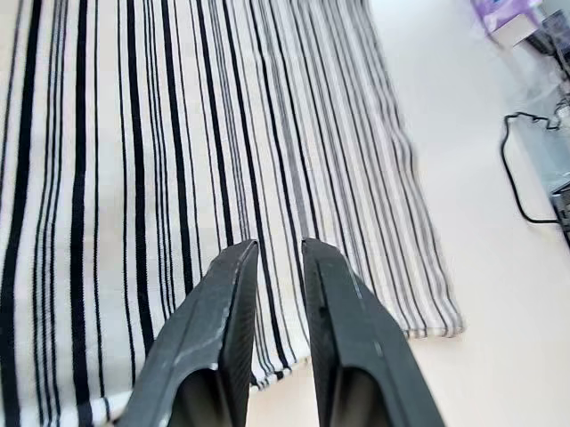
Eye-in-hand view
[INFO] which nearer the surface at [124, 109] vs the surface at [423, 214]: The surface at [124, 109].
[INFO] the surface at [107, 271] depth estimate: 0.120 metres.
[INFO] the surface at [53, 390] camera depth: 0.100 metres.
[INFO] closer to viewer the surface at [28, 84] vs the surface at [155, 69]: The surface at [28, 84].
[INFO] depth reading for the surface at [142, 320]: 0.121 metres.
